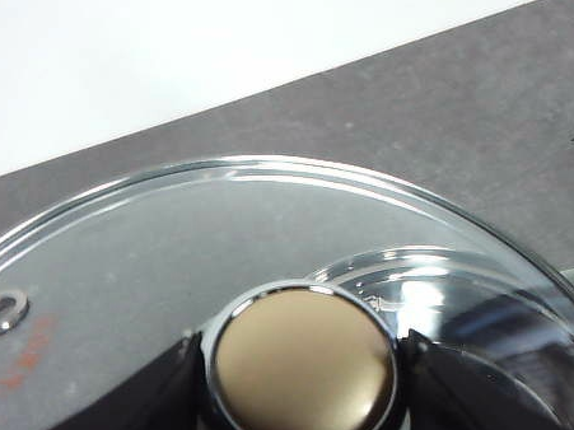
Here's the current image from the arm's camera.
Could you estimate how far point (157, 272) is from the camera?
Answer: Around 18.8 cm.
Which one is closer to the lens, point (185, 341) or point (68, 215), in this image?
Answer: Pretty sure it's point (185, 341).
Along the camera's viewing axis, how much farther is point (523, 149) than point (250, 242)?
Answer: Point (523, 149) is 47.1 cm farther back.
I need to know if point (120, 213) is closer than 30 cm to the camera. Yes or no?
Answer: yes
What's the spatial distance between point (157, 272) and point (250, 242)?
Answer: Estimated: 3.2 cm.
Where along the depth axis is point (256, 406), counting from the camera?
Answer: 10.7 cm from the camera.
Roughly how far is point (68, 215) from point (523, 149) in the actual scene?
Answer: Estimated: 58.6 cm.
